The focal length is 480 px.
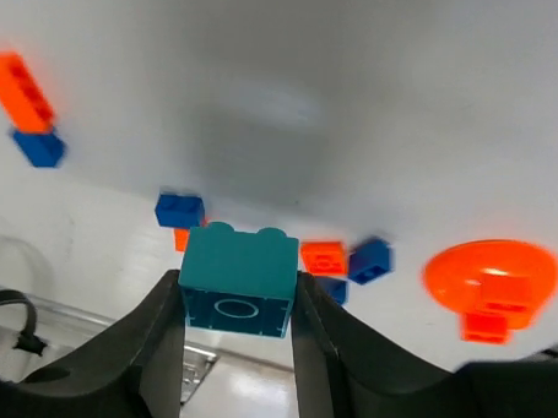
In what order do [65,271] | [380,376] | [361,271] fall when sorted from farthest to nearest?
[65,271]
[361,271]
[380,376]

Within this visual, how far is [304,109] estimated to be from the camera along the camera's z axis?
13.3cm

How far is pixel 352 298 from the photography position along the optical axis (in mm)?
209

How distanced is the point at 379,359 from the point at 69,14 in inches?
4.27

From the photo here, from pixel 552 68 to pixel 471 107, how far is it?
19 millimetres

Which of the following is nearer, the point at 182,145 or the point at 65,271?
the point at 182,145

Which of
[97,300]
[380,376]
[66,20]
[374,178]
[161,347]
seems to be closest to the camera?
[380,376]

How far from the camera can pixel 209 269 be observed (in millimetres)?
133

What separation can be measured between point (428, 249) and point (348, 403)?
0.12 meters

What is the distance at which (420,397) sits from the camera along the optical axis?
43 millimetres

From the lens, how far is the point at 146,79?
0.431ft

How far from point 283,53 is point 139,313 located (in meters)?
0.07

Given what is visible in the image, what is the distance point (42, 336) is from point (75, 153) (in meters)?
0.16

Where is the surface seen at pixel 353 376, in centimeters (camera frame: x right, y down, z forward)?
(1.1, 2.4, 6.9)

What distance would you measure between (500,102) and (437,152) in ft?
0.07

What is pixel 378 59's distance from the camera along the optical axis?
0.12 metres

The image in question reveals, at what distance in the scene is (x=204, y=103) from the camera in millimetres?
136

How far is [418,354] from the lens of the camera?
0.800ft

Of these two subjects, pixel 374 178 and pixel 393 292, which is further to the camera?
pixel 393 292

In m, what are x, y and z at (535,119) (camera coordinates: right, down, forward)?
(0.064, -0.023, 0.125)

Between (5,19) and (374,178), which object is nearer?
(5,19)

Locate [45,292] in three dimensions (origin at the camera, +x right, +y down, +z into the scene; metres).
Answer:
(-0.127, 0.046, 0.254)

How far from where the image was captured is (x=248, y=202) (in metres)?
0.17
